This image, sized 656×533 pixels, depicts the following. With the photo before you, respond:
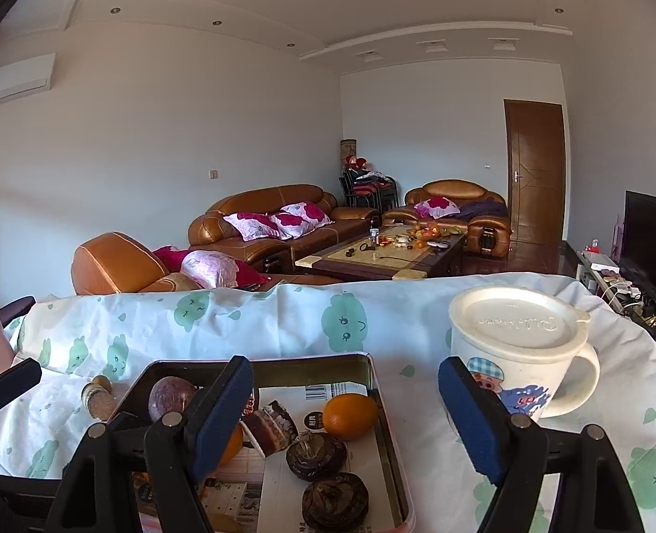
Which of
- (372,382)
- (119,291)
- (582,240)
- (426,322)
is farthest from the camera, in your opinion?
(582,240)

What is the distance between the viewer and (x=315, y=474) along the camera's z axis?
0.468 ft

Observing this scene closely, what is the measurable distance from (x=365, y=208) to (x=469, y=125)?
2.00 meters

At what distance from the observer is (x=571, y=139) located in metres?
2.62

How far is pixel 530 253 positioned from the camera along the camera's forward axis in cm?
302.8

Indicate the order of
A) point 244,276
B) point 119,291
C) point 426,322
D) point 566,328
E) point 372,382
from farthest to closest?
point 244,276 > point 119,291 > point 426,322 > point 372,382 > point 566,328

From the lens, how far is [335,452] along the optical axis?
0.505ft

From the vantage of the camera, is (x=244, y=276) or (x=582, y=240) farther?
(x=582, y=240)

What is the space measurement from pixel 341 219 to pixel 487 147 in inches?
93.10

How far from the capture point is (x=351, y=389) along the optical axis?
232 millimetres

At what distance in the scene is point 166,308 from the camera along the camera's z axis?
30.4 cm

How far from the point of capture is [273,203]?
9.999 ft

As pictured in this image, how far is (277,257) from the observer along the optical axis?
224.7 cm

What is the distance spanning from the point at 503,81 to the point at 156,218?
463.0cm

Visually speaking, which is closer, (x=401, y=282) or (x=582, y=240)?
(x=401, y=282)

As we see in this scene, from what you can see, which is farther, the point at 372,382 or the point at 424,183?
the point at 424,183

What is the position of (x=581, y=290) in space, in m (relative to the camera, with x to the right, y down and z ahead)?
(0.276, 0.022, 0.225)

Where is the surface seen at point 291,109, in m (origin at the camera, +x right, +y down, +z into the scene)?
(-0.509, -2.112, 3.471)

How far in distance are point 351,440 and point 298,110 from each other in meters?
4.12

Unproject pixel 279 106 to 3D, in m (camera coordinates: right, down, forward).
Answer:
(-0.643, -2.060, 3.282)

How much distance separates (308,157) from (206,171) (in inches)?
64.42

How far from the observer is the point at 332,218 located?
11.402ft

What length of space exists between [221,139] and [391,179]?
2.58m
